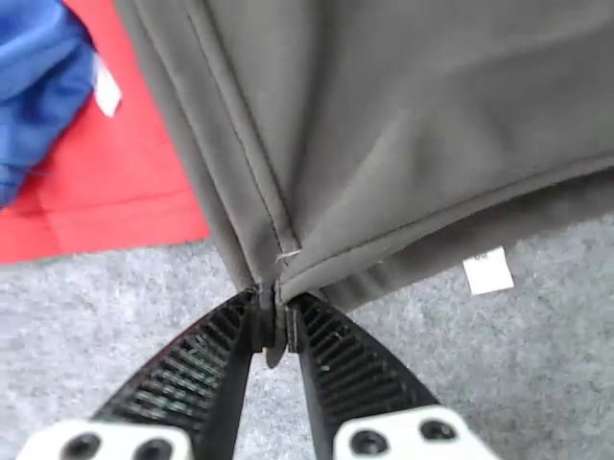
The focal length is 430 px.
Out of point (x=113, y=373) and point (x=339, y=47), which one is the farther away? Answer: point (x=113, y=373)
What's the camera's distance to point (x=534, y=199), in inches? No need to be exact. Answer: 6
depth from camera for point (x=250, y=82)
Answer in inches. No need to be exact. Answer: 6
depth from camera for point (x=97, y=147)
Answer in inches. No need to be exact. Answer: 7
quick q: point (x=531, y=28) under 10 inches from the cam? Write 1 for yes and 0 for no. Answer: 1
